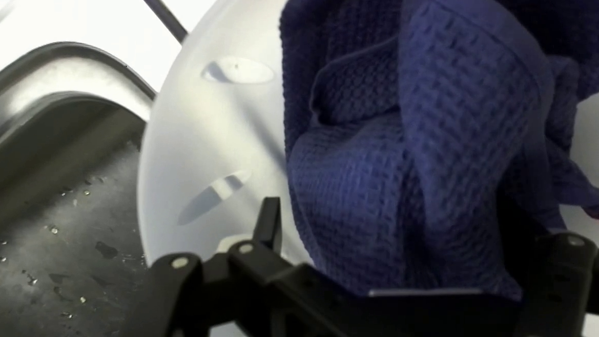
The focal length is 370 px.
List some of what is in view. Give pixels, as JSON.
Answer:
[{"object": "bowl", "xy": [184, 146]}, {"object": "towel", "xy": [456, 115]}]

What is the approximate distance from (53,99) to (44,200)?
0.722 ft

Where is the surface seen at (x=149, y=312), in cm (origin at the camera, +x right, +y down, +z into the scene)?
(-3.5, 3.4, 8.9)

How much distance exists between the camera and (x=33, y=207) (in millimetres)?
385

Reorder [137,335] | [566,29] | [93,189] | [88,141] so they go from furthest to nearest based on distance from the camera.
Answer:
1. [93,189]
2. [88,141]
3. [566,29]
4. [137,335]

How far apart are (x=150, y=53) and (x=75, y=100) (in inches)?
2.33

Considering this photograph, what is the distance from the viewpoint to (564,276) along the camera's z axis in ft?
0.290

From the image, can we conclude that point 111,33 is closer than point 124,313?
Yes

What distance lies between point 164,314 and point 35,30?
0.561ft

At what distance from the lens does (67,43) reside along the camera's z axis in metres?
0.189

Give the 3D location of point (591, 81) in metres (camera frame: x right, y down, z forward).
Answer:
(0.111, -0.033, 0.139)

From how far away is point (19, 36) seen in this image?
0.616 feet

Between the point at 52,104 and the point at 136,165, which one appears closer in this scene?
the point at 52,104

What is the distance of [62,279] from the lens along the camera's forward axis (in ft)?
1.387

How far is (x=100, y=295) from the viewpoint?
430 mm

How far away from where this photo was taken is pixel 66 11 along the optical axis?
18.1 cm

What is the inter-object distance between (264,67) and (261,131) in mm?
31

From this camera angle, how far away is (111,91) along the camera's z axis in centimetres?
19.9
